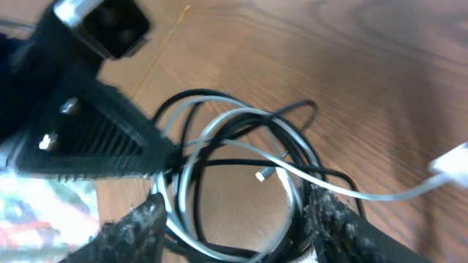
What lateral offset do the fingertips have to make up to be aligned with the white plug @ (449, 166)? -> Right by 19.4 cm
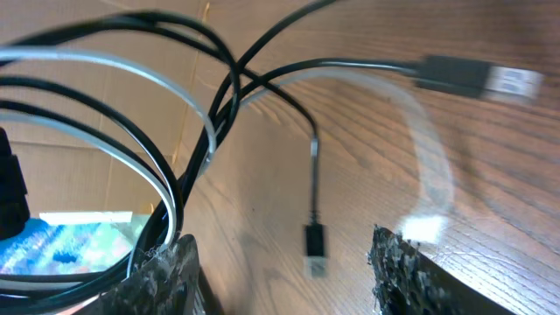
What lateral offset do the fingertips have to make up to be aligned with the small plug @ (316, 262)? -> Right by 4.6 cm
